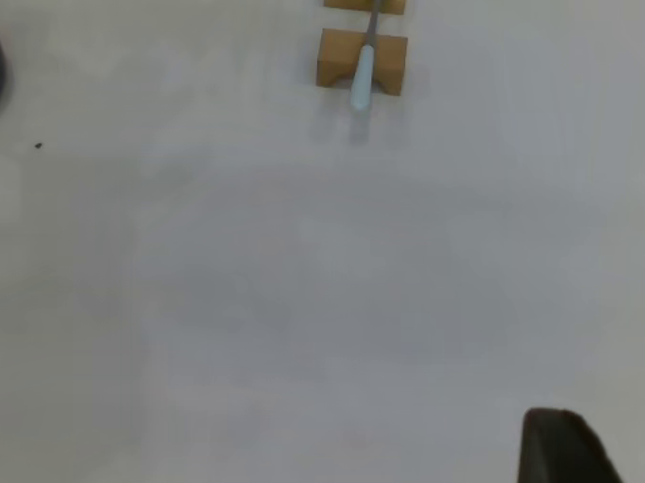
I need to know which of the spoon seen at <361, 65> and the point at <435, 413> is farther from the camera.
The spoon seen at <361, 65>
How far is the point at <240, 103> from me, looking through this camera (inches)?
22.6 inches
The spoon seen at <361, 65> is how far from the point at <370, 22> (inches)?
2.0 inches
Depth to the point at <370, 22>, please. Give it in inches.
23.0 inches
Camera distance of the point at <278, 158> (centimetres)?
55.5 centimetres
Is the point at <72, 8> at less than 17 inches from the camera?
No
